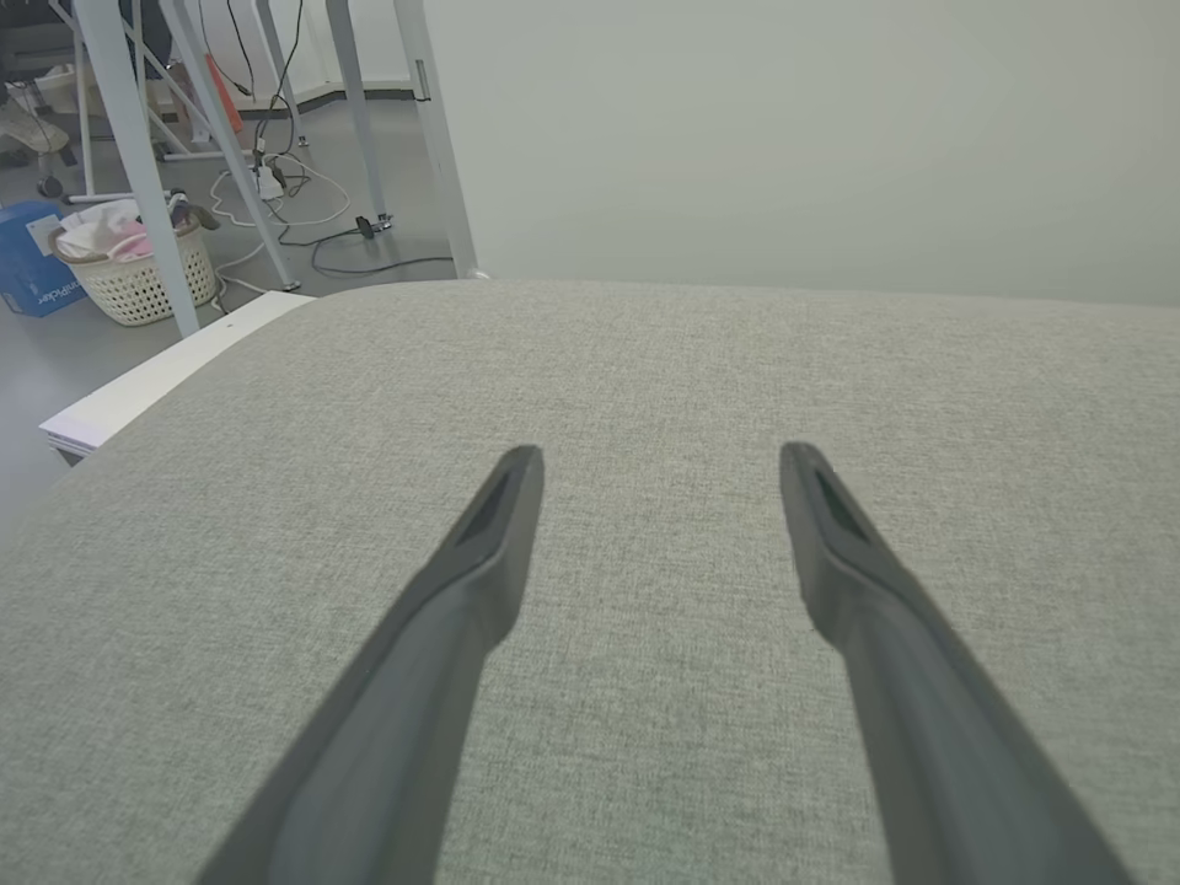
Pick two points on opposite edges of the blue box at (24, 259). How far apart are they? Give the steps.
Physical span: about 21.3 cm
Endpoints: (4, 208), (45, 314)
Span in the image = sqrt((45 - 4)^2 + (314 - 208)^2) = 114 px
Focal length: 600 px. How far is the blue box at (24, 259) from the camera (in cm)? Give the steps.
Distance = focal length * physical span / span in the image = 600 * 21.3 / 114 = 112.1 cm
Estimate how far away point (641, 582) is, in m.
0.197
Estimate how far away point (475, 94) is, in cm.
56.0
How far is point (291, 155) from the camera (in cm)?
204.6
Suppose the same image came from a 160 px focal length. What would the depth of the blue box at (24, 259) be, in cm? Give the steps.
Distance = focal length * physical span / span in the image = 160 * 21.3 / 114 = 29.9 cm
